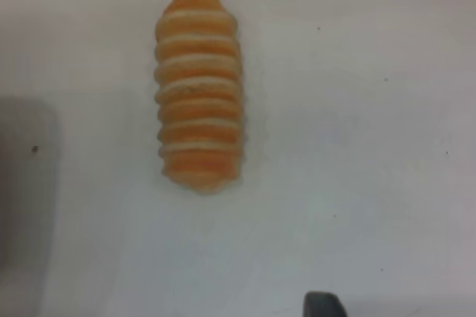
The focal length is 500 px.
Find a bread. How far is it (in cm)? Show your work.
Pixel: (197, 74)
Endpoints: (155, 97), (242, 94)
Apparent size = √((242 − 155)² + (97 − 94)²) = 87 px
True size ≈ 6.3 cm
Distance = focal length × true size / apparent size = 500 × 6.3 / 87 = 36.2 cm
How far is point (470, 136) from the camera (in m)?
0.352
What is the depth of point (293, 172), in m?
0.369
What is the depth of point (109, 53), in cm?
42.0
